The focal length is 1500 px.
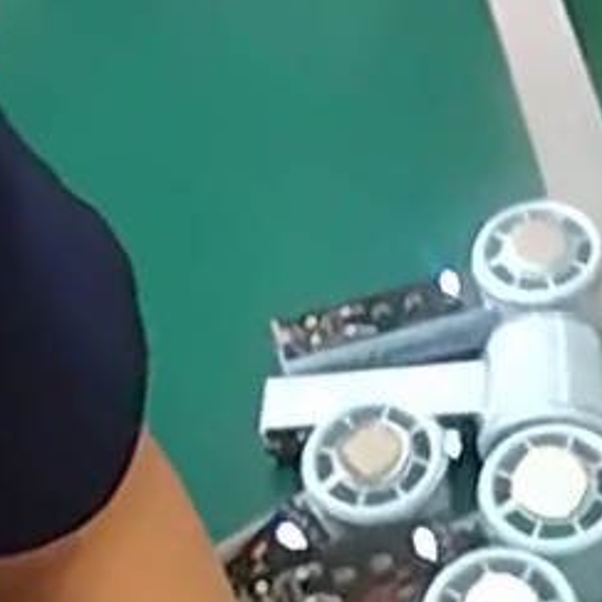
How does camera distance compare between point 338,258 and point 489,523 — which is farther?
point 338,258

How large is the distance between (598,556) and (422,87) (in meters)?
0.278

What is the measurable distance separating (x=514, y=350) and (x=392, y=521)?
104mm

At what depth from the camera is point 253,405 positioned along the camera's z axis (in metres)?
0.661

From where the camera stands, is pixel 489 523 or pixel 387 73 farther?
pixel 387 73

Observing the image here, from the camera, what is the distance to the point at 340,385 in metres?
0.658

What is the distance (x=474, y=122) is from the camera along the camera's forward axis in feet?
2.505

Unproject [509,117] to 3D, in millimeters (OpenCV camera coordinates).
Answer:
(109, -96, 776)

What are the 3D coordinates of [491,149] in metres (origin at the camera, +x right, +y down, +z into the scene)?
(0.095, -0.075, 0.744)

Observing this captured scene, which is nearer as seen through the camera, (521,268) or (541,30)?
(521,268)

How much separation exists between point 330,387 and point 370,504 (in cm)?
8.5

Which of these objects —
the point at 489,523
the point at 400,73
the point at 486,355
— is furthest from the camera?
the point at 400,73

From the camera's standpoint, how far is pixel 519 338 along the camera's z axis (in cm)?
64.2

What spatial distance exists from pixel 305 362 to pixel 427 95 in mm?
191

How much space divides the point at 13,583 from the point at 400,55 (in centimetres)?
52.2

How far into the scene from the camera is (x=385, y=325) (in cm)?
66.2

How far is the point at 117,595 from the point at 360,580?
232mm

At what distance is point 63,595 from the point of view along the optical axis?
1.155 ft

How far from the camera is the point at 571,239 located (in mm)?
654

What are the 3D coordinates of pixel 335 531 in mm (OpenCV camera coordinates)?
(14, 89, 591)

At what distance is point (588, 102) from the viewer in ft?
2.719

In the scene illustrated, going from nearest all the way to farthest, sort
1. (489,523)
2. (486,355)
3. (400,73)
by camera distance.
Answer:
1. (489,523)
2. (486,355)
3. (400,73)

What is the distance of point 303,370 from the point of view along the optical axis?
0.666 metres
